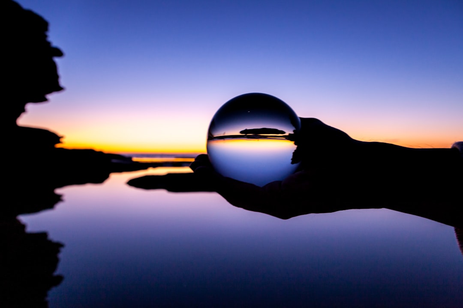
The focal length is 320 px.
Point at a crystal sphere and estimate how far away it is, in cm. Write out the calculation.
Pixel: (253, 139)
Edges: (228, 176), (280, 100)
Size in the image = √((280 - 228)² + (176 - 100)²) = 92 px
Physical size ≈ 7.9 cm
Depth = focal length · physical size / size in the image = 320 · 7.9 / 92 = 27.5 cm
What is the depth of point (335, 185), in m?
0.23
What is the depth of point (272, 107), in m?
0.28
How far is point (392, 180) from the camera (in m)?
0.21
